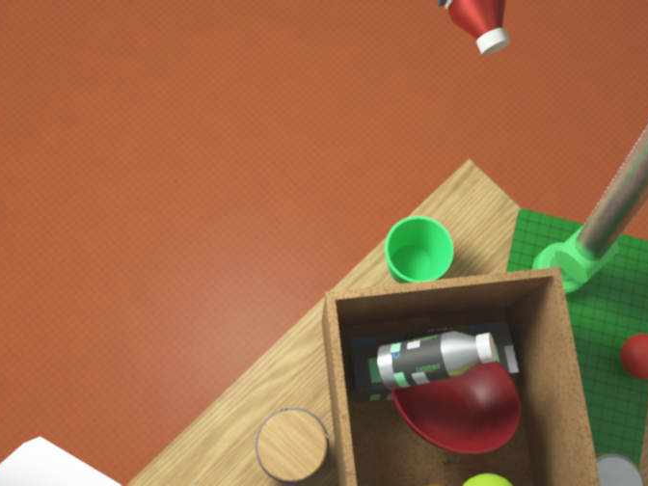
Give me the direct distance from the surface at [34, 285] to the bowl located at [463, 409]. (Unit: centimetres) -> 131.8 cm
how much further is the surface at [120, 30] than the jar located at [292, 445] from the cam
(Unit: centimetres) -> 120.9 cm
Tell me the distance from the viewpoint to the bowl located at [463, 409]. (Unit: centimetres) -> 92.5 cm
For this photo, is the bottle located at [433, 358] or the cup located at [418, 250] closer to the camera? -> the bottle
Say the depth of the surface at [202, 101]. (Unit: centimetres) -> 204.3 cm
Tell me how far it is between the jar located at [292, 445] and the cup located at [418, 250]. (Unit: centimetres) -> 33.7 cm
